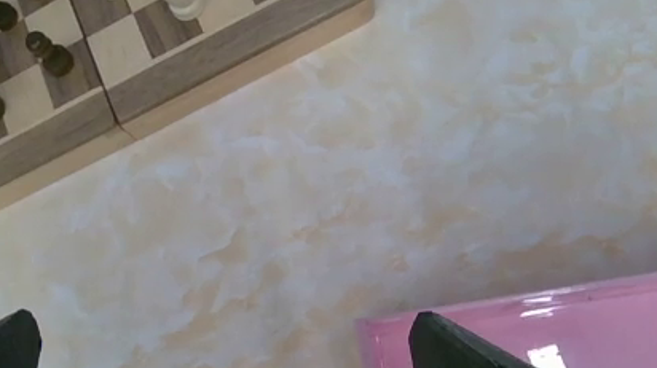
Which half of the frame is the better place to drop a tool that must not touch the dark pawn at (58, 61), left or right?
Right
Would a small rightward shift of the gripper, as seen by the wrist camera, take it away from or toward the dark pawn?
Away from
